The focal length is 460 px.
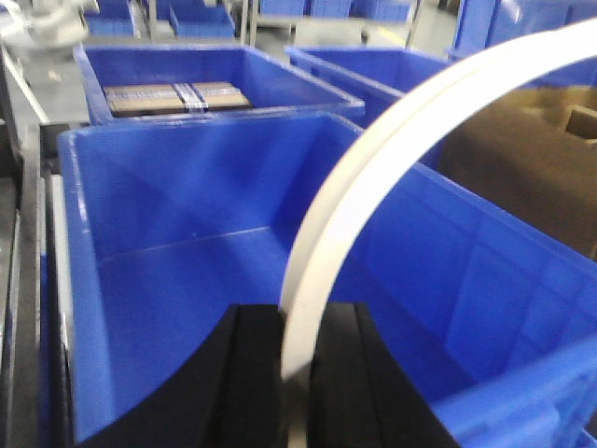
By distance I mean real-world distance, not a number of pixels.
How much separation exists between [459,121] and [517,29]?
1172 mm

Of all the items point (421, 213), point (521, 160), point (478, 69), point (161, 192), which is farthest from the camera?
point (521, 160)

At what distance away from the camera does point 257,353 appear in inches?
3.73

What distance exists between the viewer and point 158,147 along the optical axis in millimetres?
526

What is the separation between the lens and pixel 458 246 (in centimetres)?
43.2

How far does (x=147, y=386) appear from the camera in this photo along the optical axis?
406mm

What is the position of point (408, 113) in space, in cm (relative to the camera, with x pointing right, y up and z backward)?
(2.5, 1.9, -9.9)

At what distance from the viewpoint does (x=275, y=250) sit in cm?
59.2

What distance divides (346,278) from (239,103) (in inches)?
18.33

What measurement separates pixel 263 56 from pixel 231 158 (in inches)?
17.16

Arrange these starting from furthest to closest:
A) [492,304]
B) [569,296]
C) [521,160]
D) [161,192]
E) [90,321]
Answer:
1. [521,160]
2. [161,192]
3. [492,304]
4. [569,296]
5. [90,321]

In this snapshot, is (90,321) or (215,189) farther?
(215,189)

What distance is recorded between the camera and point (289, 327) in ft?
0.33

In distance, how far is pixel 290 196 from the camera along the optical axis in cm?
63.7

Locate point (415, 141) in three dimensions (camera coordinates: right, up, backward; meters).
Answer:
(0.026, 0.013, -0.096)

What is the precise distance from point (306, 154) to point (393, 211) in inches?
6.35

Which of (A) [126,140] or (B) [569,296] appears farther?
(A) [126,140]

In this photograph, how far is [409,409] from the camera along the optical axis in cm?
7.6

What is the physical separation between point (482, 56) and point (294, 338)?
73 mm

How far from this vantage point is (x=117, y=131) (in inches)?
19.69

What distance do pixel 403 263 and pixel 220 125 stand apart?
265 mm

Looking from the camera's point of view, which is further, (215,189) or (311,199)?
(311,199)

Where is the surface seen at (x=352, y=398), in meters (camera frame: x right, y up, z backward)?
(0.011, -0.033, -0.080)
